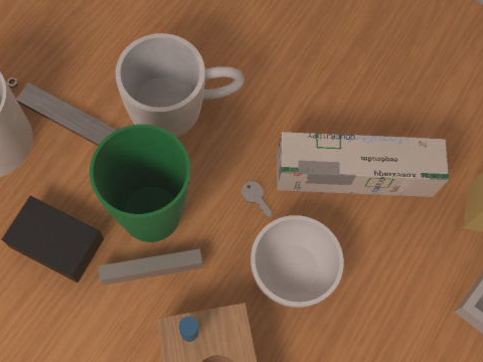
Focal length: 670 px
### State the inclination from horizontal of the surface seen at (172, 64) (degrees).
85 deg

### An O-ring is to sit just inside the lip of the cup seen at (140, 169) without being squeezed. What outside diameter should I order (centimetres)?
8 centimetres

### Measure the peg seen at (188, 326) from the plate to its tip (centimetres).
4 centimetres

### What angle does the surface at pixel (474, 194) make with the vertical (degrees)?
0 deg

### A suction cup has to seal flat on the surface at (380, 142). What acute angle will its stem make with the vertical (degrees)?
1 deg

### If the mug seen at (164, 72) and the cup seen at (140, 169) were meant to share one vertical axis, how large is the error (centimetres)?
12 centimetres

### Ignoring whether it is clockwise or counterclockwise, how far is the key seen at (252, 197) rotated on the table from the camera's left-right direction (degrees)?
56 deg

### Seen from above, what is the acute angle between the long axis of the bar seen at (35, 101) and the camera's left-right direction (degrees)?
29 deg

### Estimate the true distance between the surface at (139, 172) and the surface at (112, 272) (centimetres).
10 centimetres

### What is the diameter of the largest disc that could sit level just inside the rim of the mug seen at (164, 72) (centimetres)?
8 centimetres

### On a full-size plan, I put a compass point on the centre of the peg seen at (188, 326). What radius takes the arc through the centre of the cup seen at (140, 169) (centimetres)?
13 centimetres

